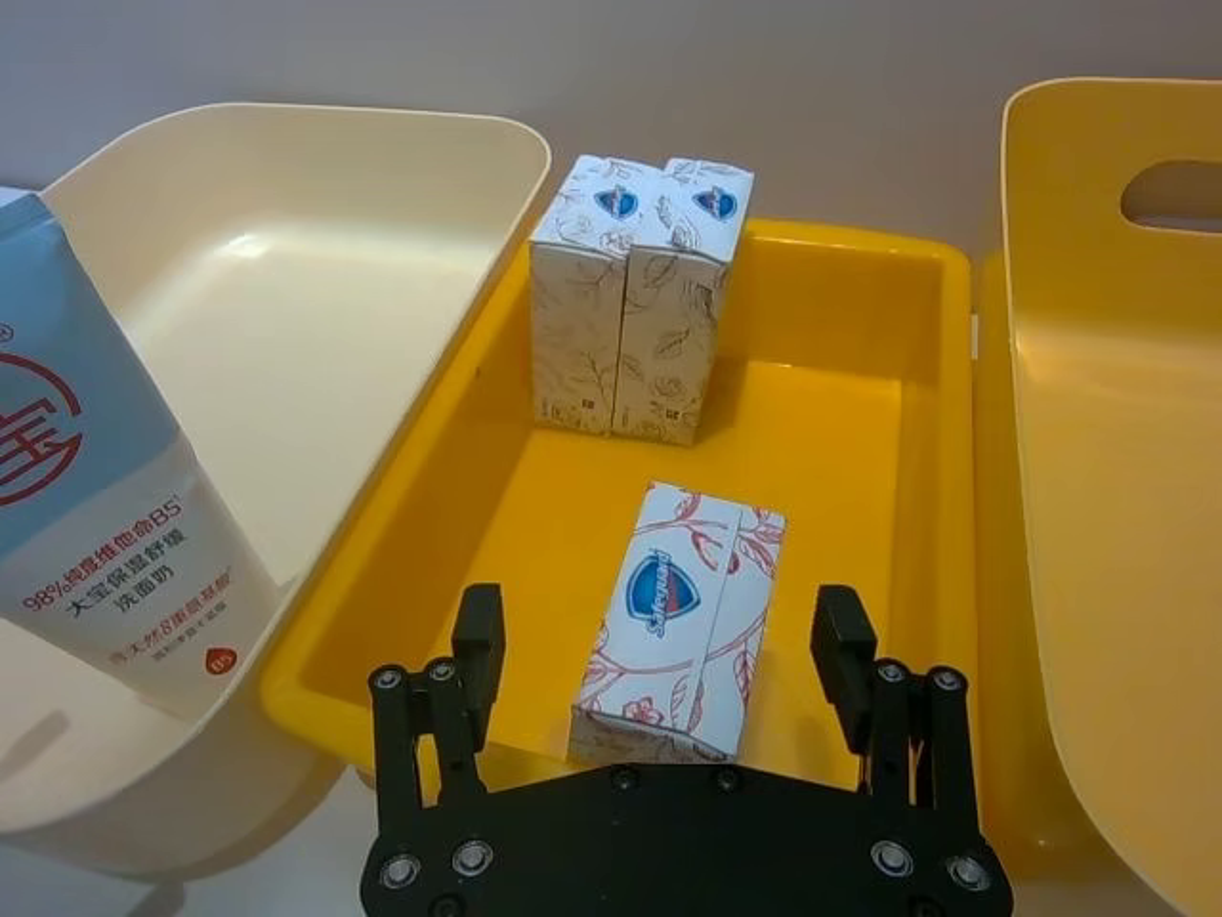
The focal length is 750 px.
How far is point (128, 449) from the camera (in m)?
0.188
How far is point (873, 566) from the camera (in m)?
0.284
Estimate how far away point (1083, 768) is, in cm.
24.5
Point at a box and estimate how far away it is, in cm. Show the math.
Pixel: (663, 692)
Edge pixels: (604, 618), (757, 651)
Size in the image = √((757 - 604)² + (651 - 618)²) = 157 px
Real size ≈ 3.4 cm
Distance = focal length · real size / size in the image = 750 · 3.4 / 157 = 16.2 cm
